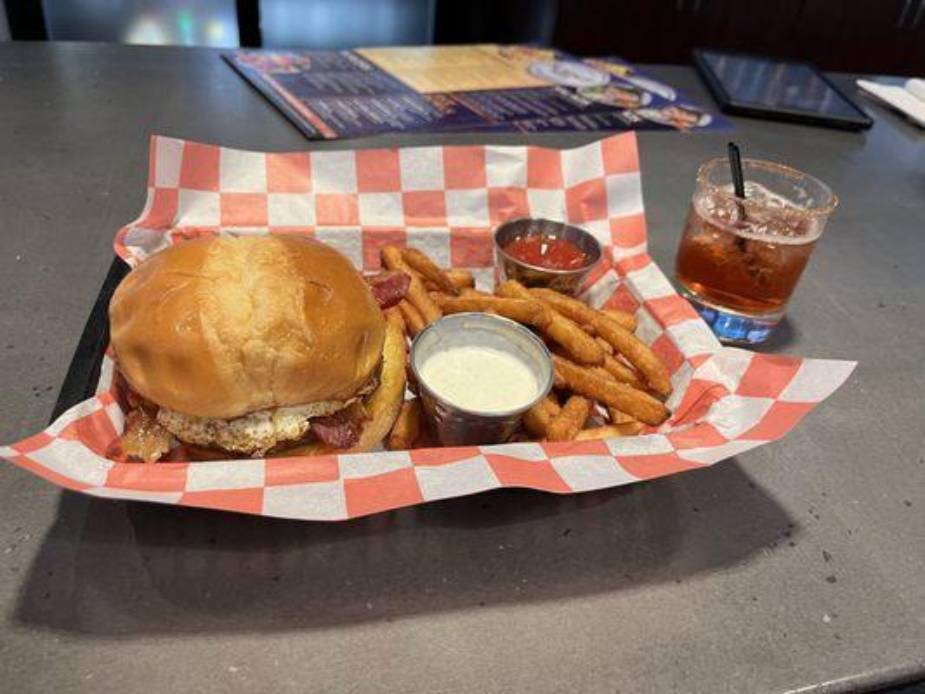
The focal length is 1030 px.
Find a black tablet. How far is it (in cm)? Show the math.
Location: (776, 91)
Endpoints: (695, 63), (872, 120)
Apparent size = sqrt((872 - 695)**2 + (120 - 63)**2) = 186 px
True size ~ 16.6 cm
Depth = focal length * true size / apparent size = 1030 * 16.6 / 186 = 91.9 cm
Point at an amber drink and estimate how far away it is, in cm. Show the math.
Location: (748, 245)
Endpoints: (717, 335), (780, 165)
Apparent size = sqrt((780 - 717)**2 + (335 - 165)**2) = 181 px
True size ~ 9.3 cm
Depth = focal length * true size / apparent size = 1030 * 9.3 / 181 = 52.9 cm
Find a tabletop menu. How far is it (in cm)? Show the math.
Location: (460, 92)
Endpoints: (228, 61), (724, 120)
Apparent size = sqrt((724 - 228)**2 + (120 - 61)**2) = 499 px
True size ~ 40.2 cm
Depth = focal length * true size / apparent size = 1030 * 40.2 / 499 = 83.0 cm
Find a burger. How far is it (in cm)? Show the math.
Location: (255, 351)
Endpoints: (113, 351), (401, 347)
Apparent size = sqrt((401 - 113)**2 + (351 - 347)**2) = 288 px
True size ~ 11.8 cm
Depth = focal length * true size / apparent size = 1030 * 11.8 / 288 = 42.2 cm
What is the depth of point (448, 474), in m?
0.399
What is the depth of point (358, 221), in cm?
57.5
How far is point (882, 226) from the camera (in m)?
0.700
